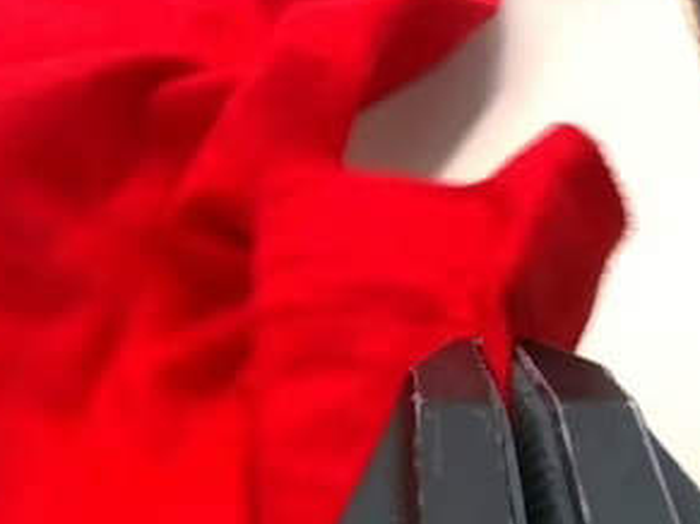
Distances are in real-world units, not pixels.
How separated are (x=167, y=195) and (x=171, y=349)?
0.037 metres

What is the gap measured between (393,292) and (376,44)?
0.282ft

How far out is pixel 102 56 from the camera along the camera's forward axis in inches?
7.57

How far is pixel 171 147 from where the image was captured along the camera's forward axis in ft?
0.622

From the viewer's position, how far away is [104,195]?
180 millimetres

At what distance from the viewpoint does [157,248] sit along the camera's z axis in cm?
17.3

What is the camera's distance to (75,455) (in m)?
0.143

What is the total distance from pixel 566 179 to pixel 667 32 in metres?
0.161

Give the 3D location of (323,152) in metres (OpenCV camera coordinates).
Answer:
(-0.005, -0.020, 0.179)

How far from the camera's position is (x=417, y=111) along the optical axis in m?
0.204

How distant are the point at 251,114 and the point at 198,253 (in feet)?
0.097

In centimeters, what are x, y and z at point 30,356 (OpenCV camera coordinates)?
(-5.2, 1.5, 15.5)

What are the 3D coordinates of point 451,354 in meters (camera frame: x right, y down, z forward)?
(0.009, 0.008, 0.086)

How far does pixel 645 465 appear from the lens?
0.226 feet

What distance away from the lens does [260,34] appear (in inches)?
8.24

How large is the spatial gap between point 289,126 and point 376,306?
0.201 ft

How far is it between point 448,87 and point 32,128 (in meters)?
0.090

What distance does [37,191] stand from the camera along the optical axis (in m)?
0.172
